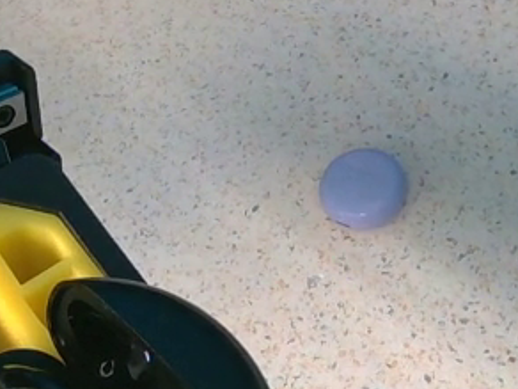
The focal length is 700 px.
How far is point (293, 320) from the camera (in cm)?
39.0
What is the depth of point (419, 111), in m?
0.422
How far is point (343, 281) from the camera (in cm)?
38.9
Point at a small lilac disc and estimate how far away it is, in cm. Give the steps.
Position in the image: (364, 182)
Edge pixels: (320, 189), (407, 189)
Apparent span = 407 − 320 = 87 px
Physical span ≈ 4.8 cm
Distance = focal length × physical span / apparent span = 700 × 4.8 / 87 = 38.6 cm
